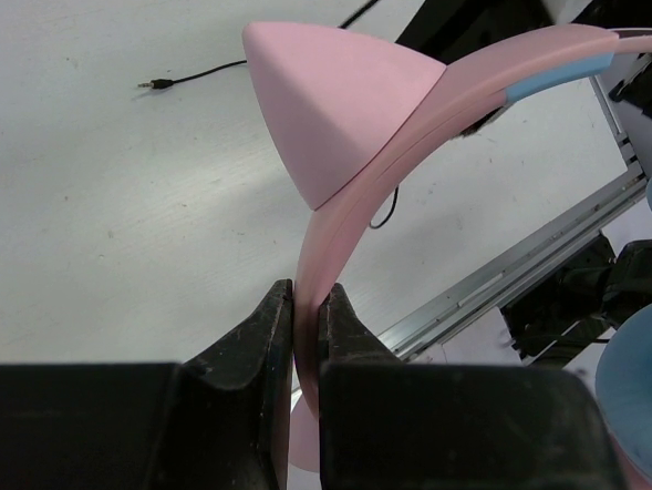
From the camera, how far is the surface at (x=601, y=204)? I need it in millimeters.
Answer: 599 millimeters
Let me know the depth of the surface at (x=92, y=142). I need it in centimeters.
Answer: 37.2 centimeters
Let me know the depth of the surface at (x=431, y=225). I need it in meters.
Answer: 0.488 meters
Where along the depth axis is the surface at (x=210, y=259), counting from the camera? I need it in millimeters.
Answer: 399 millimeters
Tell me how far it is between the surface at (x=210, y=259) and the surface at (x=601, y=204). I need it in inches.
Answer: 21.0 inches
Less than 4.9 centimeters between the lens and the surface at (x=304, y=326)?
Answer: No
